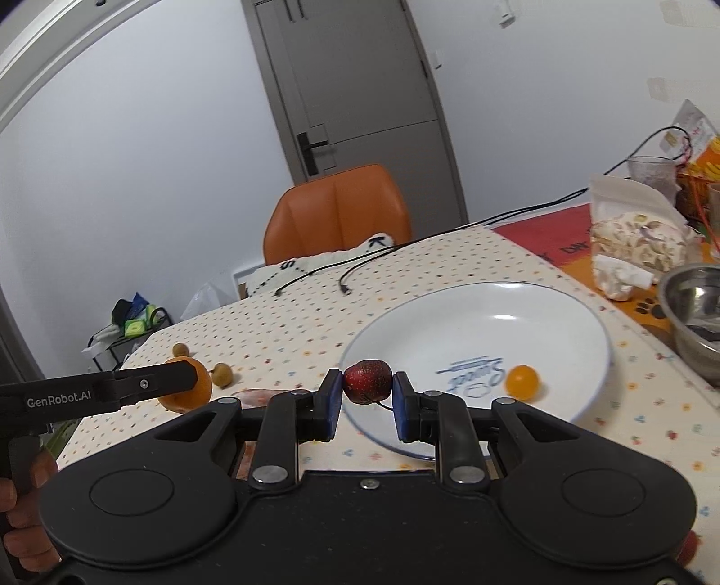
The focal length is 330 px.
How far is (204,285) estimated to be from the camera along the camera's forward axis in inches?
67.34

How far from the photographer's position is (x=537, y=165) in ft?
3.440

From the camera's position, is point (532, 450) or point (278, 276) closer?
point (532, 450)

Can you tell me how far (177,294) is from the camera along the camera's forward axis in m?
1.807

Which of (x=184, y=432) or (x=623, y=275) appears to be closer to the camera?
(x=184, y=432)

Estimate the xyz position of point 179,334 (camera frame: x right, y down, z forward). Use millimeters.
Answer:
(-362, 71, 563)

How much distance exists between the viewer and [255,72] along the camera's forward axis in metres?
1.437

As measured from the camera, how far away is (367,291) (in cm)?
49.0

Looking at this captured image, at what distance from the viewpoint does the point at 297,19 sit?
134.2 cm

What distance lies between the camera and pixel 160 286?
1.769 metres

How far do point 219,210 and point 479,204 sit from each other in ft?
4.635

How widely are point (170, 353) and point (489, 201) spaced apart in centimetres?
152.0

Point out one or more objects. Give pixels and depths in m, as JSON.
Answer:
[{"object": "dark red fruit", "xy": [367, 380], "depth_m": 0.127}, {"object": "small orange fruit", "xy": [522, 383], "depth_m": 0.209}]

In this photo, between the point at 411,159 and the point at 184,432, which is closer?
the point at 184,432

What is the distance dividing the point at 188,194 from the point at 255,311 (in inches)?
57.93

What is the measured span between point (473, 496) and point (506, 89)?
4.446 ft

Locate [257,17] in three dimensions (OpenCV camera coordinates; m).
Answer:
(-0.622, -1.540, 1.294)

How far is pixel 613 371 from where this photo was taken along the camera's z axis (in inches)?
8.24
